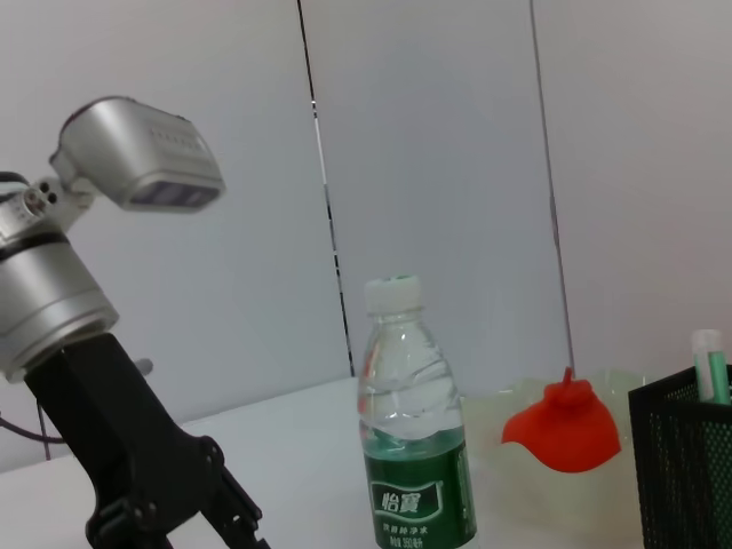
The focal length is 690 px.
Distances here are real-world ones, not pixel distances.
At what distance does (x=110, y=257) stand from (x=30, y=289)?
523 millimetres

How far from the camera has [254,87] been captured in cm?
92.6

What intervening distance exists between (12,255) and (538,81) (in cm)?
49.0

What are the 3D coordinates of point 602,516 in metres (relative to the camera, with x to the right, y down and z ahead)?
(0.149, 0.157, 0.457)

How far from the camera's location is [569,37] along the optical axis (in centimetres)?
62.0

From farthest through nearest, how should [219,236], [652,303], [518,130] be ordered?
[219,236], [518,130], [652,303]

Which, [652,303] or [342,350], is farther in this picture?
[342,350]

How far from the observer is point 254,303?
3.054ft

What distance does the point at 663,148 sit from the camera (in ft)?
1.843

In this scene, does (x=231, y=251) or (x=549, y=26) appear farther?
(x=231, y=251)

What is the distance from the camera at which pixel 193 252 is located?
2.907 ft

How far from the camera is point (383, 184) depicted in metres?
0.879

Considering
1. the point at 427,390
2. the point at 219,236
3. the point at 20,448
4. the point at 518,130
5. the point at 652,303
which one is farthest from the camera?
the point at 219,236

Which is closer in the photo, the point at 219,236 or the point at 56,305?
the point at 56,305

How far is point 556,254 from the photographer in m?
0.671

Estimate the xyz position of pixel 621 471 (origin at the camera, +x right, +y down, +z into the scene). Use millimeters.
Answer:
(168, 133, 475)

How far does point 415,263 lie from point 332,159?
214mm

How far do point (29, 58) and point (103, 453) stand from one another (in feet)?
2.019

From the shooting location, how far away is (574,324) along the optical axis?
666 millimetres

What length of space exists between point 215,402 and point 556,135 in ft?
1.785

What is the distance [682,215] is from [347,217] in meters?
0.492

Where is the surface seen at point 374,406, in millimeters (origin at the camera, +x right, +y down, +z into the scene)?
(0, 74, 393)

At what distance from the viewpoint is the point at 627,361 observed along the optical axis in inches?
24.56
